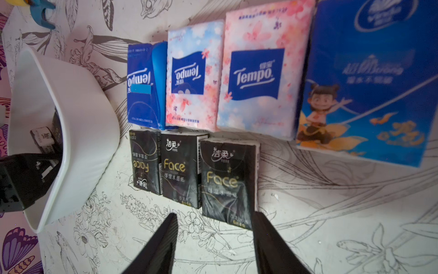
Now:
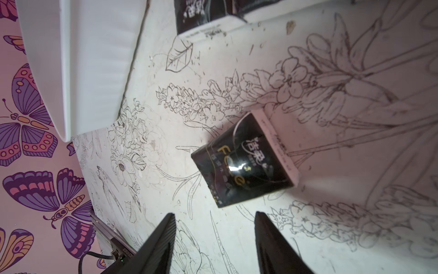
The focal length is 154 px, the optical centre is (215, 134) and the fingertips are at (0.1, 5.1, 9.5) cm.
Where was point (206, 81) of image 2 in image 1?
[153, 204]
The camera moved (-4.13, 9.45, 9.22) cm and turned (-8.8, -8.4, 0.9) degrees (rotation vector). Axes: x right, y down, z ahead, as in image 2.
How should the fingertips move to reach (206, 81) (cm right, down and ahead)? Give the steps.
Same point in image 1: (153, 204)
Lens distortion: small, but non-square pixels can throw off triangulation
Estimated depth ≈ 12.8 cm
Right of the camera ≈ -0.7 cm
Down from the camera ≈ -4.1 cm
From the fingertips = (right, down, depth) − fingertips = (-0.7, -4.1, 12.8) − (0.1, 5.1, 9.5) = (-0.8, -9.2, 3.3) cm
Would the fingertips close on that exact spot? no
